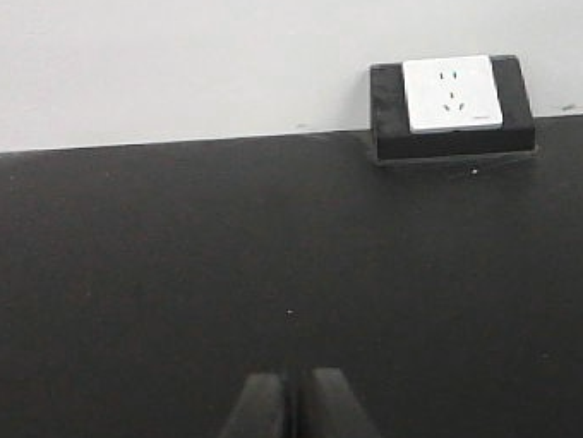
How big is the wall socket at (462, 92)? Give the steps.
True size ≈ 8.4 cm
Edges: (406, 97), (495, 90)
Apparent size = √((495 − 406)² + (97 − 90)²) = 89 px
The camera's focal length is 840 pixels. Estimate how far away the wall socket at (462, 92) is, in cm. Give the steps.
Depth = focal length × true size / apparent size = 840 × 8.4 / 89 = 79.3 cm
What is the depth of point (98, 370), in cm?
51.6
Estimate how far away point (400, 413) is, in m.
0.46
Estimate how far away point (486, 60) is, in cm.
82.5
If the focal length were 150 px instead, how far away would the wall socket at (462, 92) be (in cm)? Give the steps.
Depth = focal length × true size / apparent size = 150 × 8.4 / 89 = 14.2 cm
